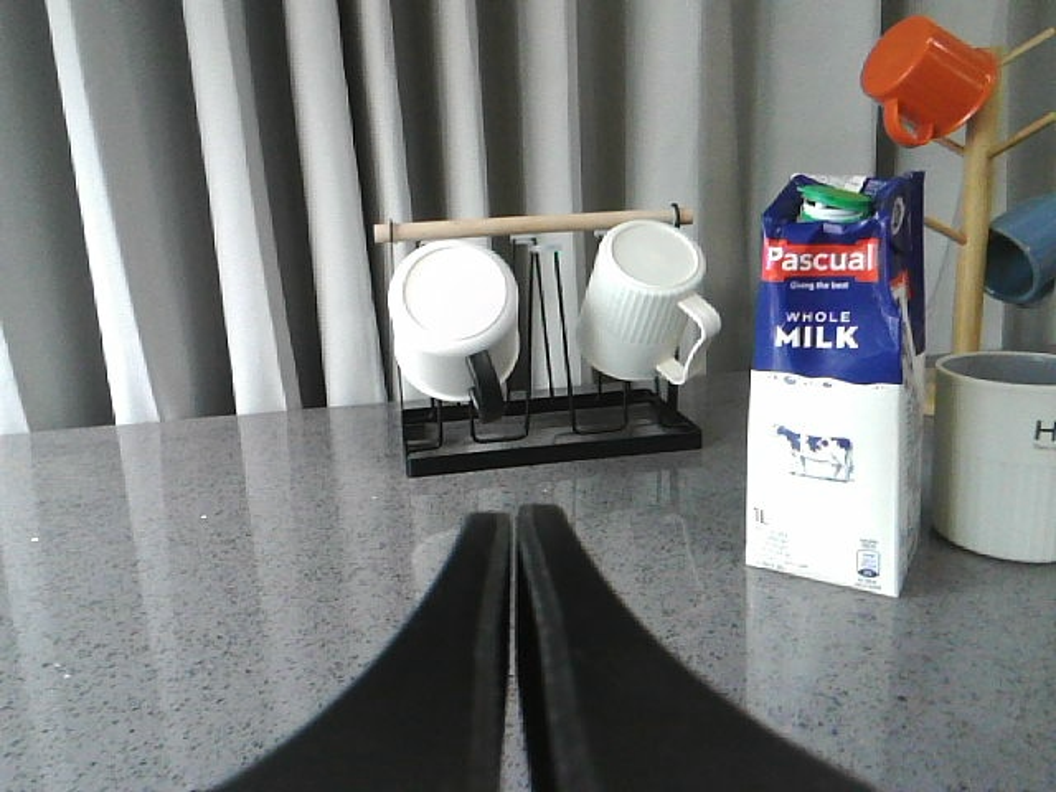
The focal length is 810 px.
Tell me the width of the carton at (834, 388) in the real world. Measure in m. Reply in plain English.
In reality, the carton at (834, 388) is 0.086 meters wide.
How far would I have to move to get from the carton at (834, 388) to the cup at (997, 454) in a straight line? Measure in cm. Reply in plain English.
The carton at (834, 388) and the cup at (997, 454) sit about 9.9 centimeters from each other.
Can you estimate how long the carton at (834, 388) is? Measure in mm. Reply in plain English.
The longest measurement of the carton at (834, 388) is around 206 millimeters.
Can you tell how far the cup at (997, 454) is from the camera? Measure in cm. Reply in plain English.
Measured from the camera, the cup at (997, 454) is 41.9 centimeters away.
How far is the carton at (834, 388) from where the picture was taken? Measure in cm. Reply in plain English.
Looking through the camera, the carton at (834, 388) is about 39.9 centimeters away.
